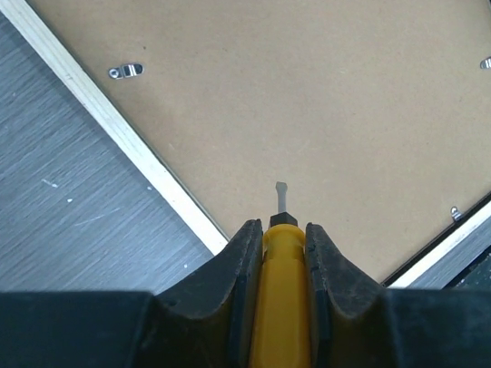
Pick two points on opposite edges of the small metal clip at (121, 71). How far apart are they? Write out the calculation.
Actual size ≈ 2.3 cm
Endpoints: (109, 73), (143, 68)
Apparent size = √((143 - 109)² + (73 - 68)²) = 34 px
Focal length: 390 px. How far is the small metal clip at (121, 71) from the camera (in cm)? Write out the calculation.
Distance = focal length · actual size / apparent size = 390 · 2.3 / 34 = 26.4 cm
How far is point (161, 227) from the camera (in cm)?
31.1
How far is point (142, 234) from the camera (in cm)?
30.8
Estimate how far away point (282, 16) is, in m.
0.29
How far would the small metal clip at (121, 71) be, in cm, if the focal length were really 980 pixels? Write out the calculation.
Distance = focal length · actual size / apparent size = 980 · 2.3 / 34 = 66.3 cm
